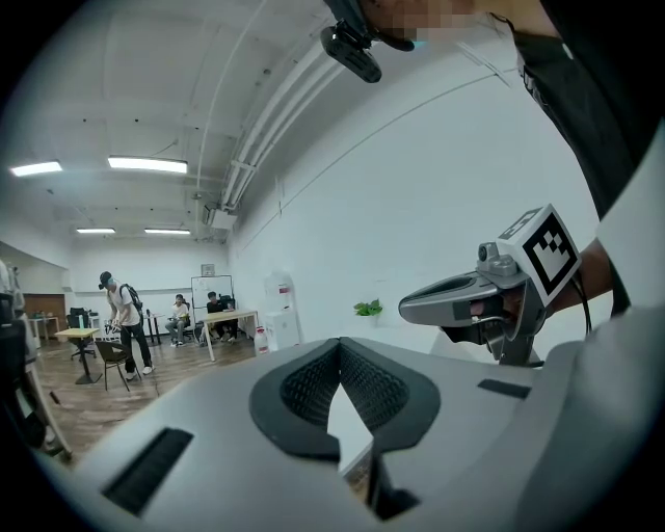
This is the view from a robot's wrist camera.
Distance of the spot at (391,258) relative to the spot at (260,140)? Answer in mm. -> 2470 mm.
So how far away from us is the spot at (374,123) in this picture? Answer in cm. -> 98.8 cm.
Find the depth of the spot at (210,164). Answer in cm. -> 201.5 cm.
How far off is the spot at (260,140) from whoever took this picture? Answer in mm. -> 1846 mm.
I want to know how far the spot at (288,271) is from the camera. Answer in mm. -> 1765 mm.
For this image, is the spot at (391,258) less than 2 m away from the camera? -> Yes.
